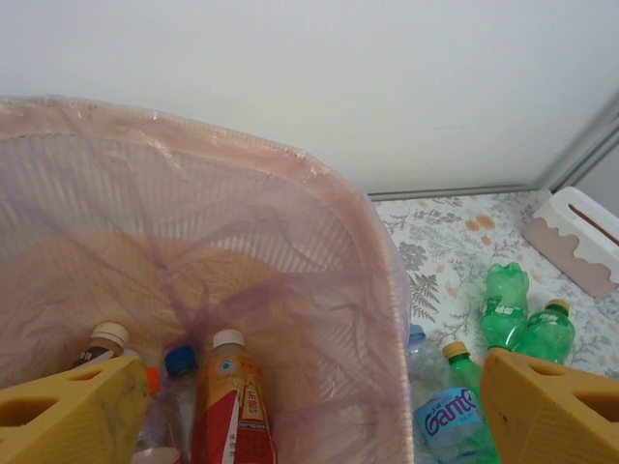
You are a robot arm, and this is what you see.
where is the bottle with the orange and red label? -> it's inside the lined bin, next to a bottle with a blue cap.
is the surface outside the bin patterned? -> yes, it has a leafy, floral pattern.
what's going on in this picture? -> a gripper's yellow fingers are in front of a bin with a thin plastic liner holding some bottles, with more plastic bottles on a patterned surface to the right.
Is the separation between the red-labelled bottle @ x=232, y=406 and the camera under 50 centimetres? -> yes
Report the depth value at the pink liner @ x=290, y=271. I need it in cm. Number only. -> 27.7
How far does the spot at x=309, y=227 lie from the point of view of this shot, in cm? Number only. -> 24.8
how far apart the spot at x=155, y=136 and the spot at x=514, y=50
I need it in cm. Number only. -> 60.7
